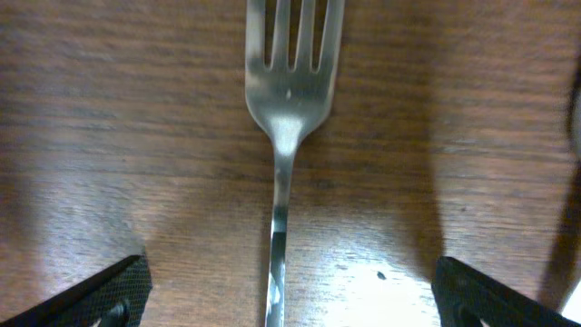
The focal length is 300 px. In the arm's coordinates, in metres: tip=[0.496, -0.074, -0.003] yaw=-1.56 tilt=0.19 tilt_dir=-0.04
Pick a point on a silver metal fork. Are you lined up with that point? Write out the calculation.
Silver metal fork: pixel (289, 92)
Spot straight below the gripper: (287, 269)
Error right in the image ≈ 0.001 m
Error up in the image ≈ 0.056 m
Image right, in the arm's axes = (cos(yaw), sin(yaw)) = (cos(-1.56), sin(-1.56)) = (0.011, -1.000)
Image up, in the arm's axes = (-sin(yaw), cos(yaw)) = (1.000, 0.011)
Move = error right * image right + error up * image up = 0.001 * (0.011, -1.000) + 0.056 * (1.000, 0.011) = (0.056, 0.000) m
Goal = tip + move = (0.496, -0.074) + (0.056, 0.000) = (0.552, -0.074) m
Length of the move = sqrt(0.056^2 + 0.000^2) = 0.056 m
Lined up (within 0.02 m)? 0.056 >= 0.02, so no
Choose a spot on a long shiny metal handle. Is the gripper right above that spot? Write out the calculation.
Long shiny metal handle: pixel (283, 158)
Spot straight below the gripper: (287, 269)
Error right in the image ≈ -0.001 m
Error up in the image ≈ 0.037 m
Image right, in the arm's axes = (cos(yaw), sin(yaw)) = (cos(-1.56), sin(-1.56)) = (0.011, -1.000)
Image up, in the arm's axes = (-sin(yaw), cos(yaw)) = (1.000, 0.011)
Move = error right * image right + error up * image up = -0.001 * (0.011, -1.000) + 0.037 * (1.000, 0.011) = (0.037, 0.001) m
Goal = tip + move = (0.496, -0.074) + (0.037, 0.001) = (0.533, -0.073) m
Length of the move = sqrt(0.037^2 + 0.001^2) = 0.037 m
Lined up (within 0.02 m)? 0.037 >= 0.02, so no
